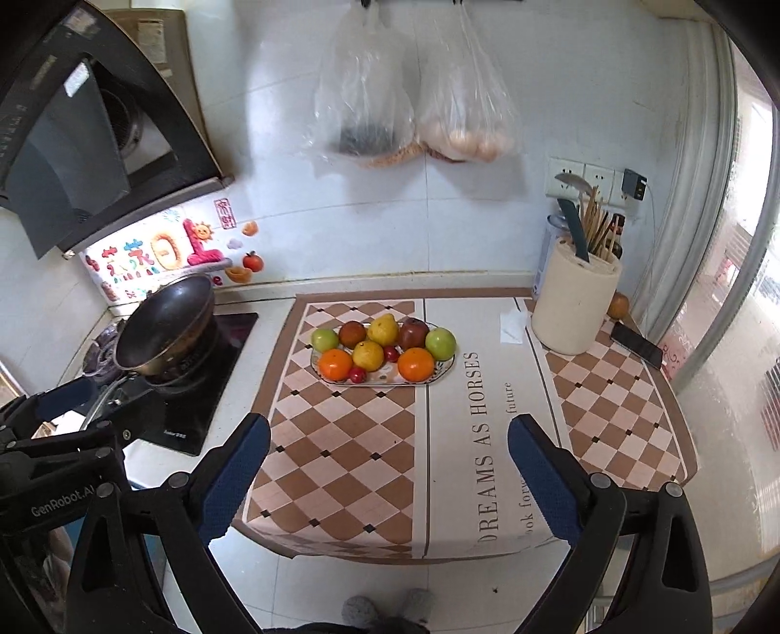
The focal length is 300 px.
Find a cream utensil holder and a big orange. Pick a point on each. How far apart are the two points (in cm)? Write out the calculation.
Cream utensil holder: at (578, 289), depth: about 45.3 cm
Big orange: at (415, 364), depth: about 51.2 cm
Gap in the image plane: about 31.8 cm
Depth gap = 51.2 - 45.3 = 5.9 cm
Straight-line distance = sqrt(gap in the image plane^2 + depth gap^2) = sqrt(31.8^2 + 5.9^2) = 32.3 cm
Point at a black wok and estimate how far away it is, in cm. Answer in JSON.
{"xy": [164, 328], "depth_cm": 62.4}
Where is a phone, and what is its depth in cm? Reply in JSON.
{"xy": [624, 335], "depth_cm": 55.6}
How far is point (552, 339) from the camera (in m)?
0.549
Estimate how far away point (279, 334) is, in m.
0.677
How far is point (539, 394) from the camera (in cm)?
49.9
